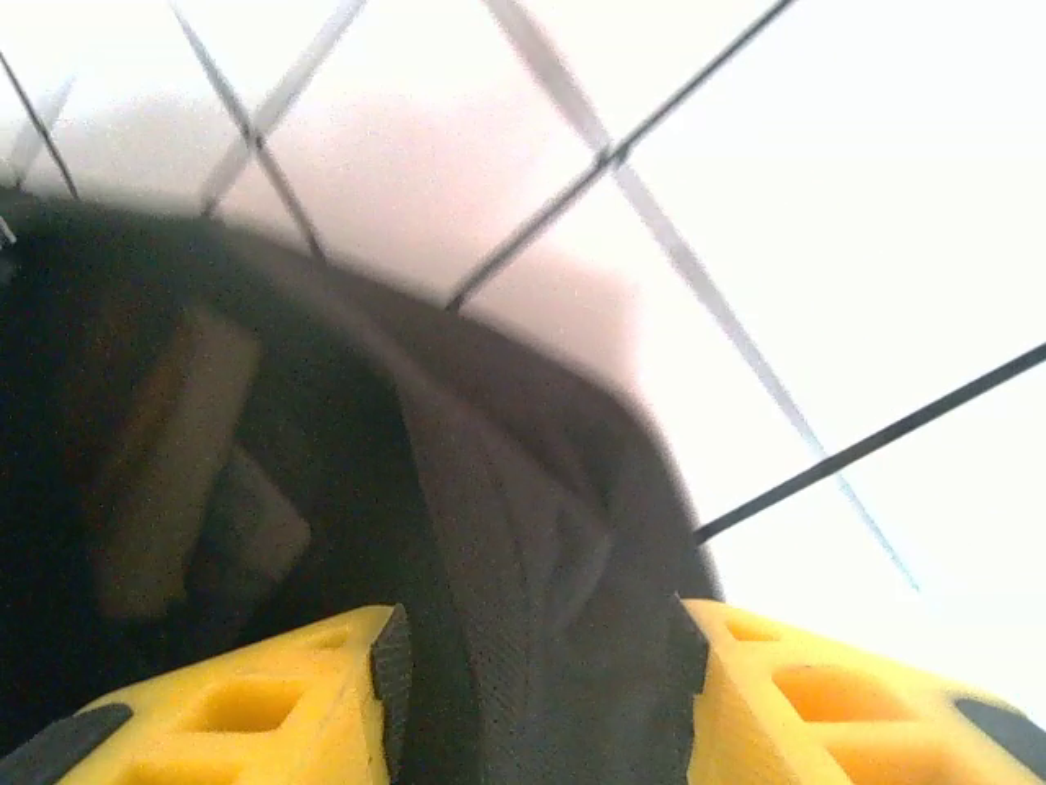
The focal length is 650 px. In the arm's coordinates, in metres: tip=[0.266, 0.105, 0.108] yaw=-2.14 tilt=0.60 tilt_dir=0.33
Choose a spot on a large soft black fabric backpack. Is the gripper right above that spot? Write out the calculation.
Large soft black fabric backpack: pixel (558, 694)
Where the gripper would land: (702, 489)
Error right in the picture ≈ -0.031 m
Error up in the picture ≈ -0.053 m
Picture right, in the arm's axes = (cos(yaw), sin(yaw)) = (cos(-2.14), sin(-2.14)) = (-0.539, -0.842)
Picture up, in the arm's axes = (-sin(yaw), cos(yaw)) = (0.842, -0.539)
Move = error right * picture right + error up * picture up = -0.031 * (-0.539, -0.842) + (-0.053) * (0.842, -0.539) = (-0.028, 0.055) m
Goal = tip + move = (0.266, 0.105) + (-0.028, 0.055) = (0.238, 0.160) m
Distance to move = sqrt((-0.028)^2 + 0.055^2) = 0.062 m
Lined up (within 0.02 m)? 0.062 >= 0.02, so no
